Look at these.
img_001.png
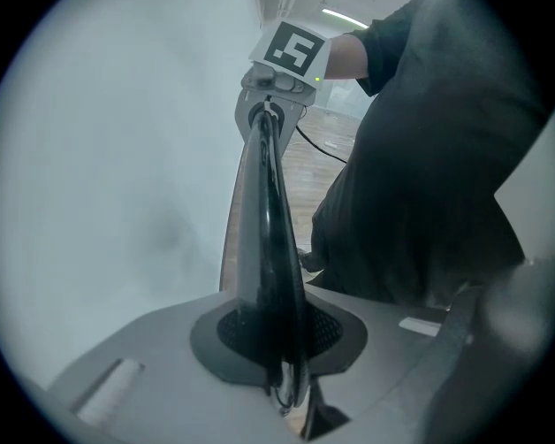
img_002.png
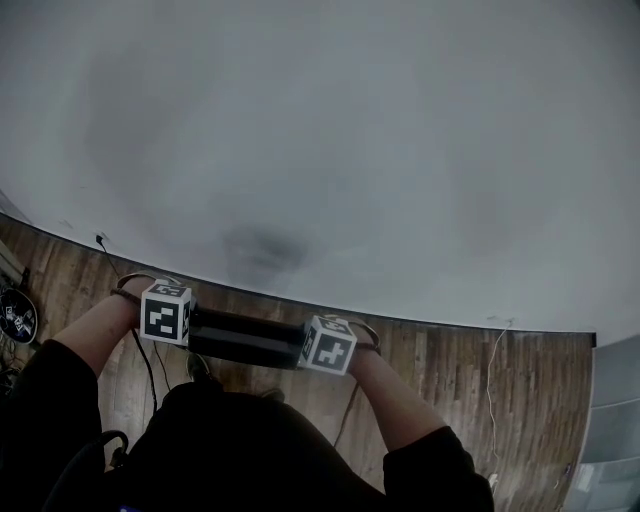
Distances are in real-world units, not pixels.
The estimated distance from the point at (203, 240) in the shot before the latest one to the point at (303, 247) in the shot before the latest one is 30in.
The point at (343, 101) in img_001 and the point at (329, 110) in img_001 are 23in apart.
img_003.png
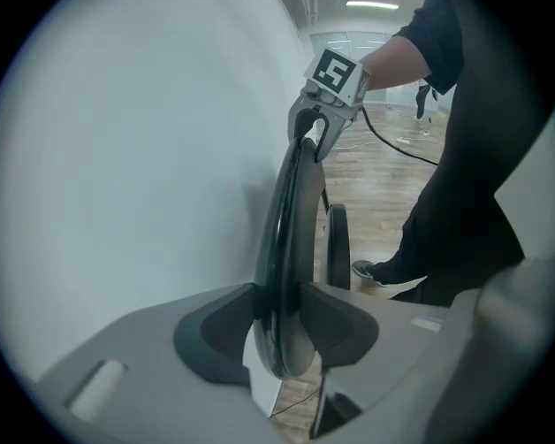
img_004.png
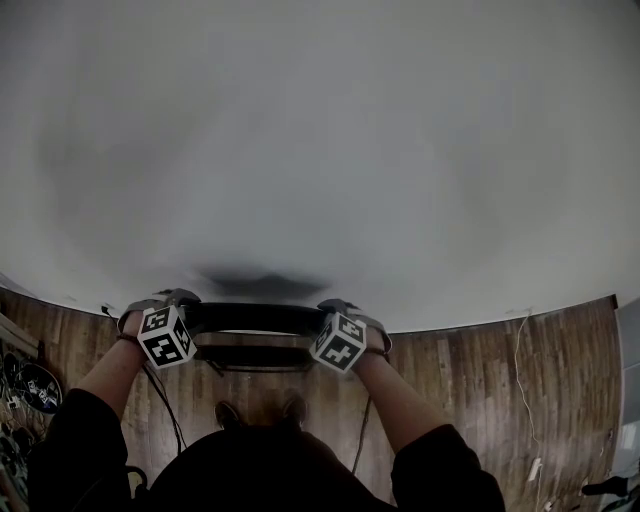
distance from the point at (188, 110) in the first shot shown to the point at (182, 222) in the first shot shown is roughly 17in
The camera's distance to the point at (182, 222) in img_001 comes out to 17in.
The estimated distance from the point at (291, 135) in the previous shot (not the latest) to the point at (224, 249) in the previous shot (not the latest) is 10in.
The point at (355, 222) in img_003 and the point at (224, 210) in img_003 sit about 44in from each other.
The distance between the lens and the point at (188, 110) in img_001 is 14in.
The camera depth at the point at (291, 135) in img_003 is 9in.
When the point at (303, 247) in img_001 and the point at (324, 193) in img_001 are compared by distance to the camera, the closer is the point at (303, 247) in img_001.
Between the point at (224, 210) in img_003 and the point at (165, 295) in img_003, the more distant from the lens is the point at (224, 210) in img_003.
